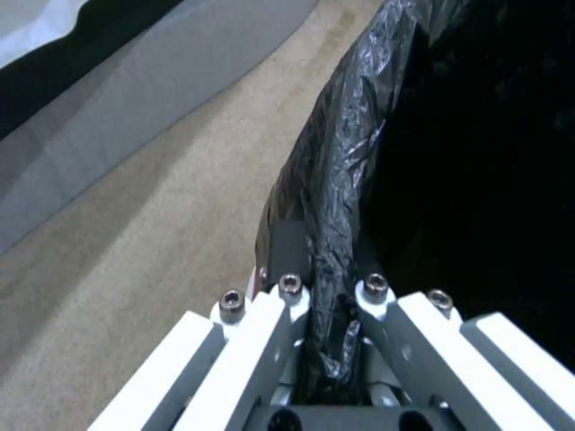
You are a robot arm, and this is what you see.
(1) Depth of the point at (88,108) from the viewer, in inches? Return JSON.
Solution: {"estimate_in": 17.9}
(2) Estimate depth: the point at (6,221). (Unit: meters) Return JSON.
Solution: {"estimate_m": 0.433}
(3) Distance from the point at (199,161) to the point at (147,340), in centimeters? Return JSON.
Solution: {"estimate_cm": 28.2}
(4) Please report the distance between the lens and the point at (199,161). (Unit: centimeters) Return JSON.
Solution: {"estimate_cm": 60.5}
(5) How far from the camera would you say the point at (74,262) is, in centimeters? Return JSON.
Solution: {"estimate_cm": 47.4}
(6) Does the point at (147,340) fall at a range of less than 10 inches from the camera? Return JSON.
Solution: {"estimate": false}
